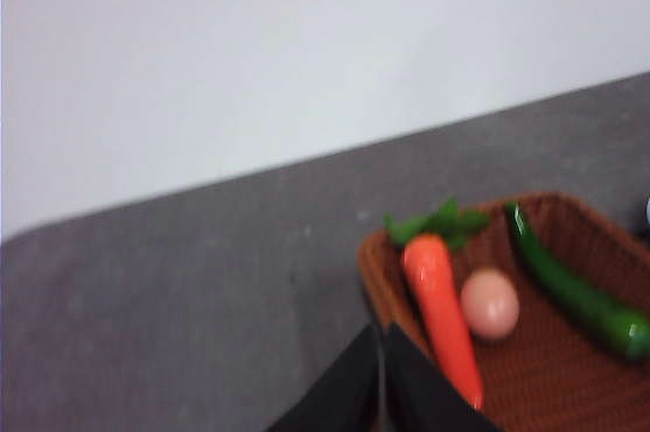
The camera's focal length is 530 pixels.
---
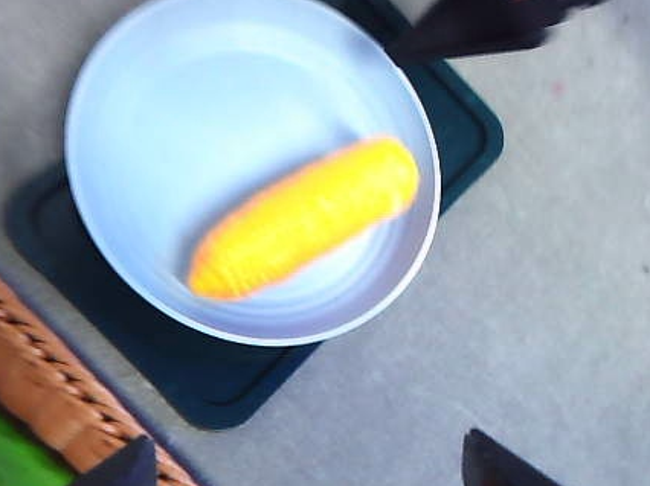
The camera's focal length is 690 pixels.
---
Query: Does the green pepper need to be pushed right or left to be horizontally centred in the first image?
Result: left
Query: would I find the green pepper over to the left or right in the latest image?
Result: left
